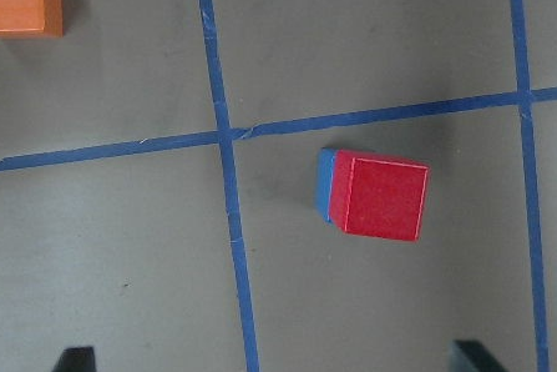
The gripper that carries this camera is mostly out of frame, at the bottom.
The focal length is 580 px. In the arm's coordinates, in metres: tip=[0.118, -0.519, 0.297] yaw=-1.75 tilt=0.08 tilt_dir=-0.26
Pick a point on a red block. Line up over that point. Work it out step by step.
Red block: pixel (376, 190)
Going straight down, the gripper lands at: (240, 210)
Offset right in the image ≈ 0.083 m
Offset up in the image ≈ 0.024 m
Image right, in the arm's axes = (cos(yaw), sin(yaw)) = (cos(-1.75), sin(-1.75)) = (-0.178, -0.984)
Image up, in the arm's axes = (-sin(yaw), cos(yaw)) = (0.984, -0.178)
Move = offset right × image right + offset up × image up = 0.083 × (-0.178, -0.984) + 0.024 × (0.984, -0.178) = (0.009, -0.086) m
Goal = tip + move = (0.118, -0.519) + (0.009, -0.086) = (0.127, -0.605) m
Distance to move = √(0.009² + (-0.086)²) = 0.086 m
Lined up before moving (within 0.02 m)? 0.086 ≥ 0.02, so no
